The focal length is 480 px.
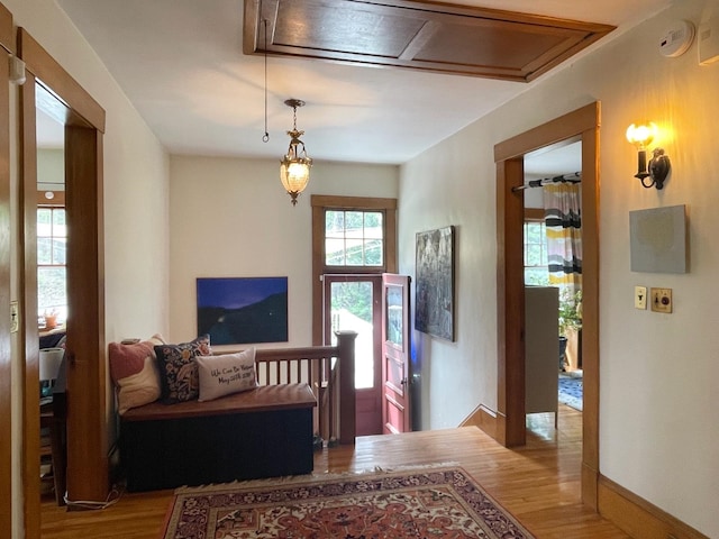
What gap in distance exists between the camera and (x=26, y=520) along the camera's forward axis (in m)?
1.89

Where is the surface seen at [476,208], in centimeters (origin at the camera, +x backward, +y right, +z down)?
(-402, 99, -52)

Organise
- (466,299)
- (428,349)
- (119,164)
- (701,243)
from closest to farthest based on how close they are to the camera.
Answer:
(701,243), (119,164), (466,299), (428,349)

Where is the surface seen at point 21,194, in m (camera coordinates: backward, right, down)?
(-1.86, -1.32, -0.29)

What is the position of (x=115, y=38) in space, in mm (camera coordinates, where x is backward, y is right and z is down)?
(-2535, -1304, -1232)

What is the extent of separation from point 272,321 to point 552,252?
3727mm

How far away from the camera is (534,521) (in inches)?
100

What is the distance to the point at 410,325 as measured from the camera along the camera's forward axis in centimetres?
541

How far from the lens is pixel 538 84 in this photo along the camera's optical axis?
3162mm

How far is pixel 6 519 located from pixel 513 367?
121 inches

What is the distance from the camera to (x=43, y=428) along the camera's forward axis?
285cm

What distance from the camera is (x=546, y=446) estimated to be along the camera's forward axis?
362 centimetres

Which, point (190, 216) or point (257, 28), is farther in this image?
point (190, 216)

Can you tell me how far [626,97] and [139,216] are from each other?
3.50 meters

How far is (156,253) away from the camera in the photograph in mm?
4637

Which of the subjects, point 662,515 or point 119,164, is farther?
point 119,164

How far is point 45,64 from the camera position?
80.1 inches

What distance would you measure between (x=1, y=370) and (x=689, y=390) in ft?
9.08

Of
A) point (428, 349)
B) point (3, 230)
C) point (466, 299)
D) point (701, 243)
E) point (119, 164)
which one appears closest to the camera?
point (3, 230)

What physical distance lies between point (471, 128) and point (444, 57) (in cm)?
155

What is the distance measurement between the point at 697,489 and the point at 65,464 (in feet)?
10.6

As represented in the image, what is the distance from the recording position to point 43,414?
264cm

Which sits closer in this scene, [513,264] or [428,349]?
[513,264]
